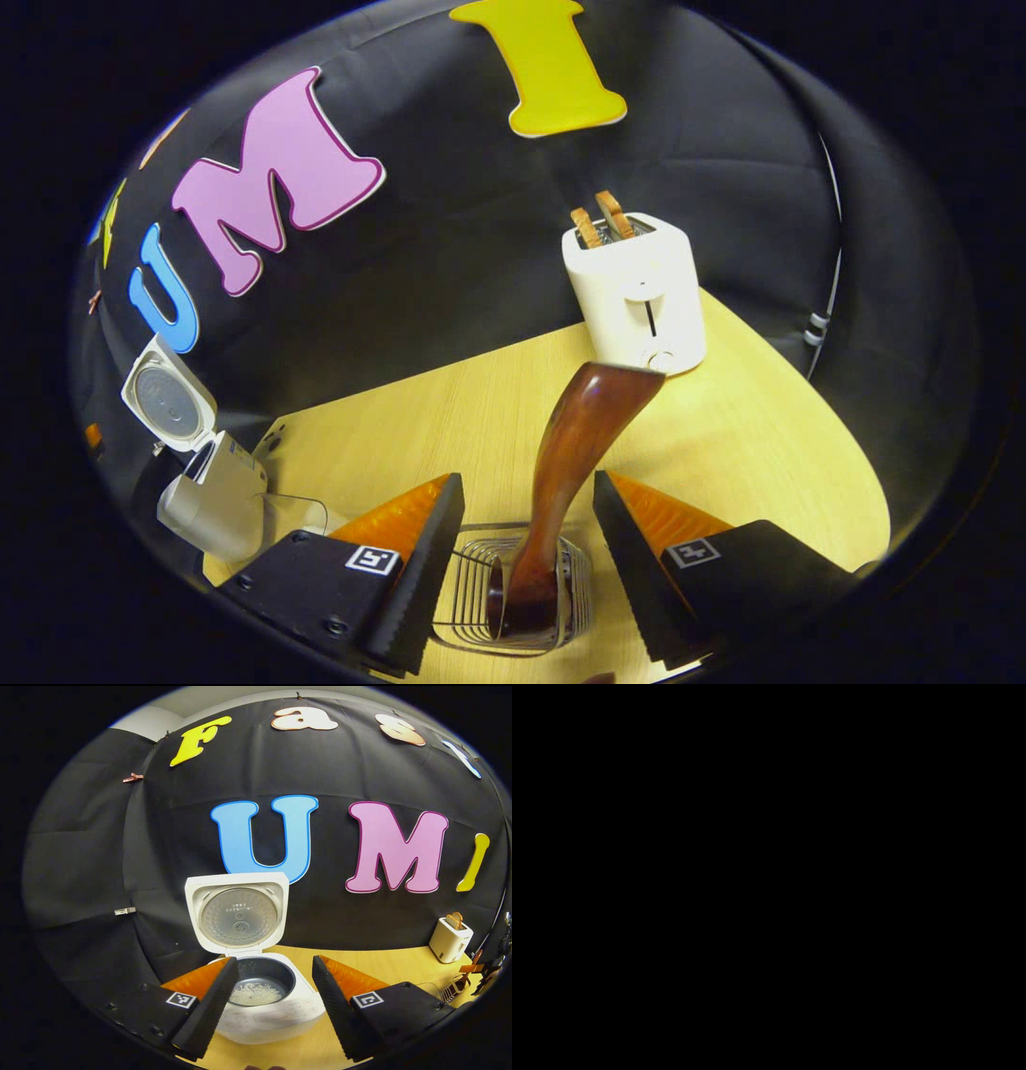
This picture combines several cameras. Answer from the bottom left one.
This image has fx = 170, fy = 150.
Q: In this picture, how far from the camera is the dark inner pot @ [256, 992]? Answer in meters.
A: 0.380 m
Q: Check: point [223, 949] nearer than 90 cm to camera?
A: Yes
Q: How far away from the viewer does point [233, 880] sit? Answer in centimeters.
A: 36.3 cm
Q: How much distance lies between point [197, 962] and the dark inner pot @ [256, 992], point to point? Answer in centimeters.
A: 53.9 cm
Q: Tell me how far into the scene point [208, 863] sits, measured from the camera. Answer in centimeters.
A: 59.1 cm
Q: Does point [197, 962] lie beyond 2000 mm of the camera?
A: No
